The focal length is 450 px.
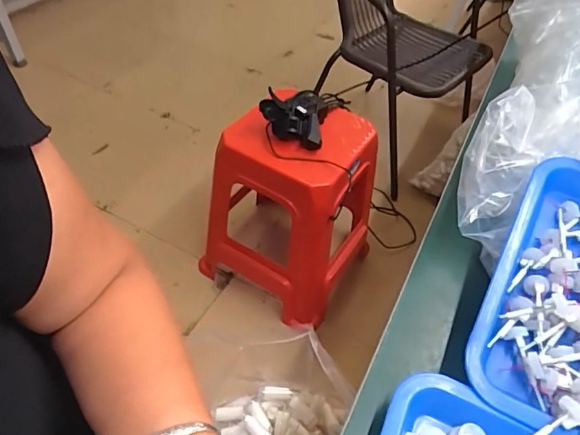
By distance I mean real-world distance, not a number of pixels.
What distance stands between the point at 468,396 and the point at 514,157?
9.80 inches

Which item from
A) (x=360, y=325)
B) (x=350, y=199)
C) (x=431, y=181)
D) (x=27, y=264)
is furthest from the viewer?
(x=431, y=181)

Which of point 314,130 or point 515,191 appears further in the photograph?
point 314,130

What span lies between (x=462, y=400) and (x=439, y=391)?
0.02 meters

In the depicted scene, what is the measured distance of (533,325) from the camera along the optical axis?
0.39 metres

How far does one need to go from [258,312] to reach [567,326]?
3.126 ft

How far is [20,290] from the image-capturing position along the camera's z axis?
26.2cm

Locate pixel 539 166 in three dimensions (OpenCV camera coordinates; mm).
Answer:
(251, -51, 456)

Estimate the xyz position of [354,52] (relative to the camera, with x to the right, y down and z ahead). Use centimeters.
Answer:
(21.6, -55.1, 151.6)

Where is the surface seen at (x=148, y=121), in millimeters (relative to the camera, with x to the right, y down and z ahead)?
(-592, -401, 1895)

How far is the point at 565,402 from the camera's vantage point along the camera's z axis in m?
0.34

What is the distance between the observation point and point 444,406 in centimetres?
36.4

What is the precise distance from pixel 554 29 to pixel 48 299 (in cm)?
65.0

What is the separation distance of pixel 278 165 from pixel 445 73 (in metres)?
0.96

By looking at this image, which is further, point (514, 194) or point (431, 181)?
point (431, 181)

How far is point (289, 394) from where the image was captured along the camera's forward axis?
2.262ft

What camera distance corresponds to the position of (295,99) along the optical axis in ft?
3.51

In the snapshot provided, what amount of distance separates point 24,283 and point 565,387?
0.40m

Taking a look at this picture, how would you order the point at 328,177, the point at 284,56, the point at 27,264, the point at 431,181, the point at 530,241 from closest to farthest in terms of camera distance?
the point at 27,264, the point at 530,241, the point at 328,177, the point at 431,181, the point at 284,56

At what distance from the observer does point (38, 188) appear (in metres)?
0.25

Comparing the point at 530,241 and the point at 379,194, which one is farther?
the point at 379,194

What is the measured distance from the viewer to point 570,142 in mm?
455

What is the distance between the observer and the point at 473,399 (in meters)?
0.36
